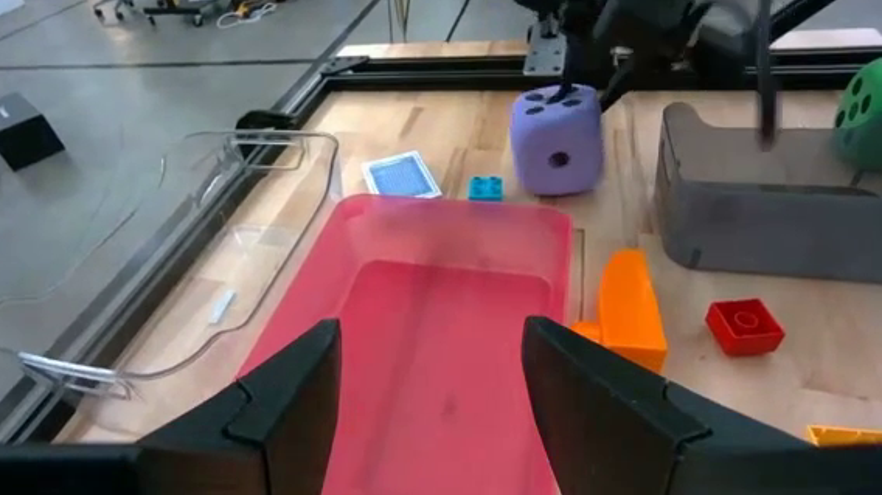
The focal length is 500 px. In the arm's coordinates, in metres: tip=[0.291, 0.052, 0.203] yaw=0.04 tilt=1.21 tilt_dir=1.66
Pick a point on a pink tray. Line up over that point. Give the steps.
Pink tray: at (432, 323)
Going straight down, the gripper lands: below the image
Error right in the image: about -0.008 m
Error up in the image: about 0.191 m
Image right, in the arm's axes = (cos(yaw), sin(yaw)) = (cos(0.04), sin(0.04)) = (0.999, 0.040)
Image up, in the arm's axes = (-sin(yaw), cos(yaw)) = (-0.040, 0.999)
Move = error right * image right + error up * image up = -0.008 * (0.999, 0.040) + 0.191 * (-0.040, 0.999) = (-0.016, 0.190) m
Target = tip + move = (0.291, 0.052) + (-0.016, 0.190) = (0.275, 0.242) m
Distance to move = sqrt((-0.016)^2 + 0.190^2) = 0.191 m
Lined up before the move (within 0.02 m)? 0.191 >= 0.02, so no
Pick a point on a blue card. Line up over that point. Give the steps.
Blue card: at (399, 176)
Going straight down, the gripper lands: below the image
Error right in the image: about -0.028 m
Error up in the image: about 0.375 m
Image right, in the arm's axes = (cos(yaw), sin(yaw)) = (cos(0.04), sin(0.04)) = (0.999, 0.040)
Image up, in the arm's axes = (-sin(yaw), cos(yaw)) = (-0.040, 0.999)
Move = error right * image right + error up * image up = -0.028 * (0.999, 0.040) + 0.375 * (-0.040, 0.999) = (-0.043, 0.374) m
Target = tip + move = (0.291, 0.052) + (-0.043, 0.374) = (0.248, 0.426) m
Distance to move = sqrt((-0.043)^2 + 0.374^2) = 0.376 m
Lined up before the move (within 0.02 m)? 0.376 >= 0.02, so no
